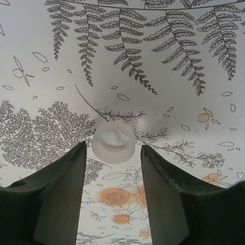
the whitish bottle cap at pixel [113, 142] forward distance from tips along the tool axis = 1.0 centimeters
